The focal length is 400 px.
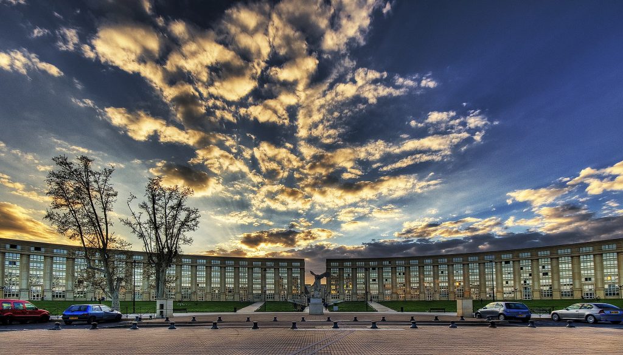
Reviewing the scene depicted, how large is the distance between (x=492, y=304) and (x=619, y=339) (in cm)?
1579

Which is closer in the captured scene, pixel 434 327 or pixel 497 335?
pixel 497 335

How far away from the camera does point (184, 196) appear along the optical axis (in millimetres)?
49031

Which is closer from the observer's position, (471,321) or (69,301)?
(471,321)

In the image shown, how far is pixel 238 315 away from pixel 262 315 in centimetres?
303

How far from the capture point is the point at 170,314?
40.2 meters

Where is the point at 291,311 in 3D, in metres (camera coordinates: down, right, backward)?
(18.69, -2.75, -56.03)

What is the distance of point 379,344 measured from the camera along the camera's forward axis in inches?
648

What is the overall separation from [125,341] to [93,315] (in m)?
15.5

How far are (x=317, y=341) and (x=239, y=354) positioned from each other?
4734mm

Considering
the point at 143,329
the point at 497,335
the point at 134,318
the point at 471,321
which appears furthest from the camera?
the point at 134,318

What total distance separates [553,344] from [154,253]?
46046 millimetres

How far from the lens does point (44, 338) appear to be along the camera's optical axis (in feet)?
62.6

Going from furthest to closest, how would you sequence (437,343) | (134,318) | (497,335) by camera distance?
(134,318) > (497,335) > (437,343)

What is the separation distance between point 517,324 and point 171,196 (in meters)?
38.1

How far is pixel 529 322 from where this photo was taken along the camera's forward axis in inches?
1193

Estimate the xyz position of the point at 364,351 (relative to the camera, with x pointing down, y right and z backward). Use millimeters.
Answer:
(6192, 1869, -14289)

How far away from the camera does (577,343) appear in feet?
53.3

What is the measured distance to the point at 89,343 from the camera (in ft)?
55.6

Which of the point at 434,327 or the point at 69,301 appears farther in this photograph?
the point at 69,301

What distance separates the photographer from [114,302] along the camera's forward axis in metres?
42.6

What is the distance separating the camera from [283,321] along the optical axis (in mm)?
33469

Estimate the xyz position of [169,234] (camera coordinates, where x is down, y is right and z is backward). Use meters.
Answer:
(6.98, -17.25, -48.84)
